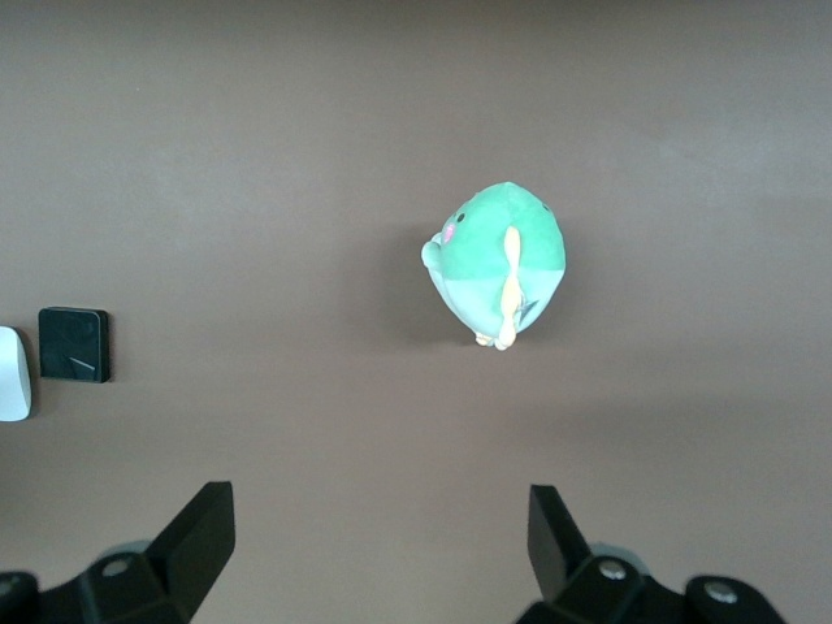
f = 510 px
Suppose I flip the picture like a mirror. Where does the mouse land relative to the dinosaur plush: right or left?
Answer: Right
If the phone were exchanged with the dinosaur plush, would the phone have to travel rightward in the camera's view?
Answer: Yes
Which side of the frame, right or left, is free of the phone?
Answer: Right
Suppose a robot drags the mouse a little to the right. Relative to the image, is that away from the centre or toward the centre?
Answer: Toward the centre
